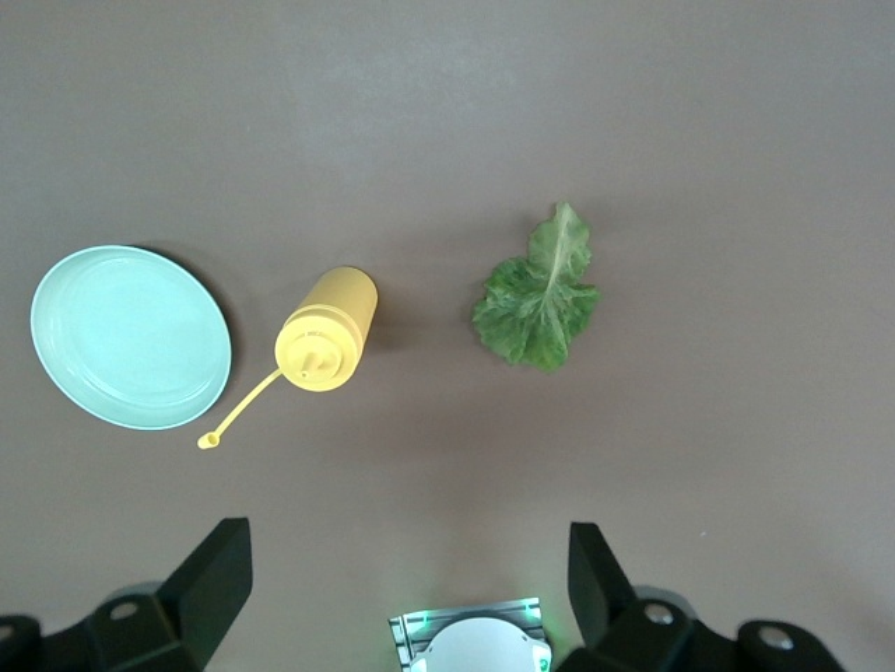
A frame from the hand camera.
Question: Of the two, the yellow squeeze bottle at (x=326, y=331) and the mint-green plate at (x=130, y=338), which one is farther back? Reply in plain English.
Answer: Depth comparison of the yellow squeeze bottle at (x=326, y=331) and the mint-green plate at (x=130, y=338): the farther is the mint-green plate.

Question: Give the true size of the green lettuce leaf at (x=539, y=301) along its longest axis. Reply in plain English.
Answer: The overall length of the green lettuce leaf at (x=539, y=301) works out to 159 mm.

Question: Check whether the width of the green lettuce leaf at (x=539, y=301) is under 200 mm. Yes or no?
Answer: Yes.

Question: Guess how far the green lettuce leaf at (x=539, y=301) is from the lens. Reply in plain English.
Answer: From the lens, the green lettuce leaf at (x=539, y=301) is about 544 mm away.

